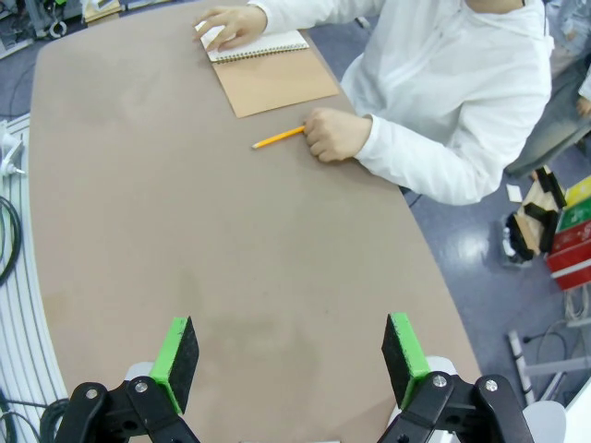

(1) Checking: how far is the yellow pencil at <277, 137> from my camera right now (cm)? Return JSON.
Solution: {"answer_cm": 53.0}
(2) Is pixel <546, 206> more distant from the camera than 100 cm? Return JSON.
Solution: {"answer": true}
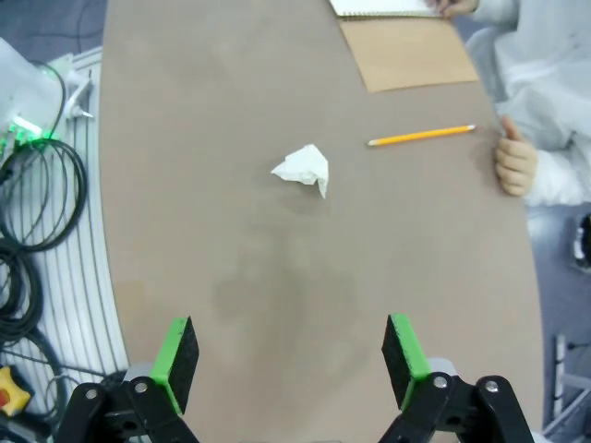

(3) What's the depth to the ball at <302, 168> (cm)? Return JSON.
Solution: {"answer_cm": 37.2}
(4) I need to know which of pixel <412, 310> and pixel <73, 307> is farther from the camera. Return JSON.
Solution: {"answer": "pixel <73, 307>"}
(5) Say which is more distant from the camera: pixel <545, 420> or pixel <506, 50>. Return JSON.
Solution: {"answer": "pixel <545, 420>"}
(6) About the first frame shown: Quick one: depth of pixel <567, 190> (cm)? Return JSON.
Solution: {"answer_cm": 204.3}
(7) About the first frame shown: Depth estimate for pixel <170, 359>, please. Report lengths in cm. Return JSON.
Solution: {"answer_cm": 10.3}
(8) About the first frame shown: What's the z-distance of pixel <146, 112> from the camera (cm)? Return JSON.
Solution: {"answer_cm": 50.8}
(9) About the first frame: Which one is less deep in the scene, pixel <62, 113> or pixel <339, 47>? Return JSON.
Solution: {"answer": "pixel <62, 113>"}
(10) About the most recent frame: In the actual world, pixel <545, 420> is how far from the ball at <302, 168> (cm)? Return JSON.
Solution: {"answer_cm": 201.8}
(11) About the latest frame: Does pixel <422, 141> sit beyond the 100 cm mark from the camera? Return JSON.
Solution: {"answer": false}
